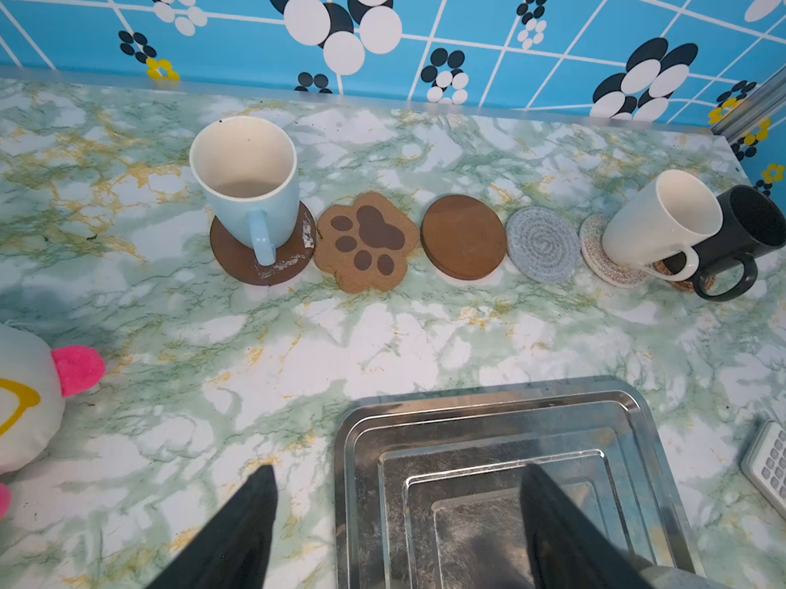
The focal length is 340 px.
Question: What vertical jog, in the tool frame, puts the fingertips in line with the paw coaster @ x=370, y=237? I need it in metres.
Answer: Down 0.047 metres

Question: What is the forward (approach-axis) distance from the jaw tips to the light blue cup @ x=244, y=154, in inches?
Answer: 11.1 inches

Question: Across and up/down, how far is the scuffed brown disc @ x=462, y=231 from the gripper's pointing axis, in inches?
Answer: Right 3.5 inches; down 1.9 inches

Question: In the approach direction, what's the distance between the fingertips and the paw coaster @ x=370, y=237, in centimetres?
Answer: 33.2 centimetres

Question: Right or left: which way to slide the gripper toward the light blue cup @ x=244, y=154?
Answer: Left

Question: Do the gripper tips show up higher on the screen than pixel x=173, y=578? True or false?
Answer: True

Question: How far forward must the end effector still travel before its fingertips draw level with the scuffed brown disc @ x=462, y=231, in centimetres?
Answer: 35.5 centimetres

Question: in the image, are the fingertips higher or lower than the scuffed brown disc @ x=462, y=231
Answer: Lower

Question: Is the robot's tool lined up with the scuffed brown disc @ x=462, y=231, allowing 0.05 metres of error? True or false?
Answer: False

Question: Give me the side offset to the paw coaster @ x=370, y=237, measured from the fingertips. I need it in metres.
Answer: Left 0.025 metres

